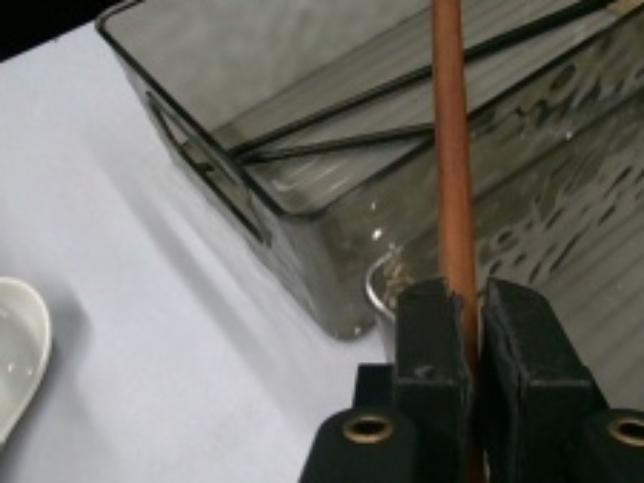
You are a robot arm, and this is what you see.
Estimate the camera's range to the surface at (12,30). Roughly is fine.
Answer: 18 inches.
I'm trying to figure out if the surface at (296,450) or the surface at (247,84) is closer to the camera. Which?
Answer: The surface at (296,450).
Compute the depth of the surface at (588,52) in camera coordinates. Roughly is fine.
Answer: 8 inches.
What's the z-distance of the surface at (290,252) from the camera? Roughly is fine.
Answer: 8 inches.
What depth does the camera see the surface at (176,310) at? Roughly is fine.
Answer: 11 inches.
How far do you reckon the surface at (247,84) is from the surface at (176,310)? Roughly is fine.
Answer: 5 inches.
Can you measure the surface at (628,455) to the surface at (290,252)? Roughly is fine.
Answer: 6 inches.
